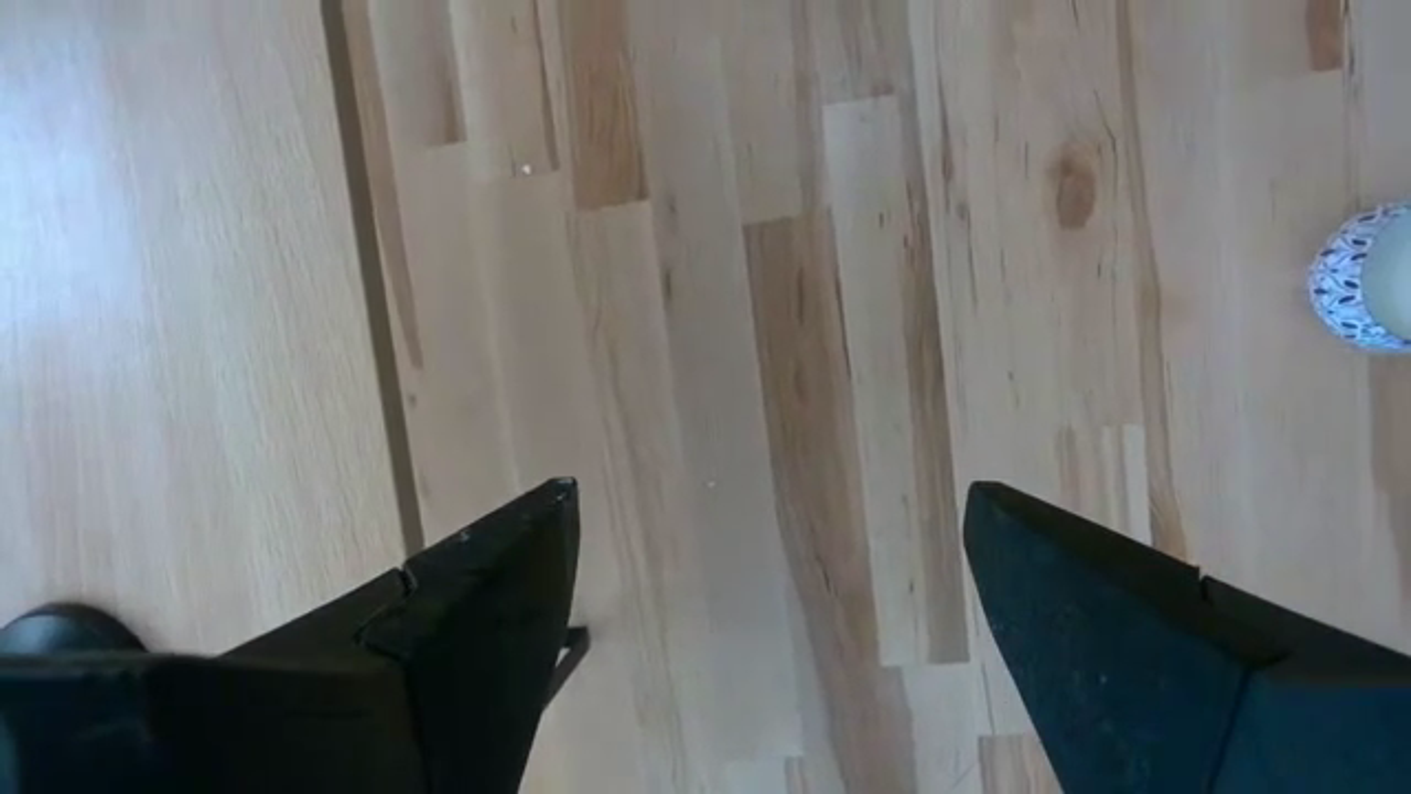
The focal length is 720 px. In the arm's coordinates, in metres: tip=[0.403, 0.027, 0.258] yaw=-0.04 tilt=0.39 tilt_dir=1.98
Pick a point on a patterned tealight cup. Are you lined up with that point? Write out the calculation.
Patterned tealight cup: at (1359, 279)
Spot straight below the gripper: (820, 441)
Gap right in the image: about 0.213 m
Gap up in the image: about 0.068 m
Image right, in the arm's axes = (cos(yaw), sin(yaw)) = (cos(-0.04), sin(-0.04)) = (0.999, -0.040)
Image up, in the arm's axes = (-sin(yaw), cos(yaw)) = (0.040, 0.999)
Move = gap right * image right + gap up * image up = 0.213 * (0.999, -0.040) + 0.068 * (0.040, 0.999) = (0.216, 0.059) m
Goal = tip + move = (0.403, 0.027) + (0.216, 0.059) = (0.619, 0.086) m
Length of the move = sqrt(0.216^2 + 0.059^2) = 0.224 m
Lined up (within 0.02 m)? 0.224 >= 0.02, so no
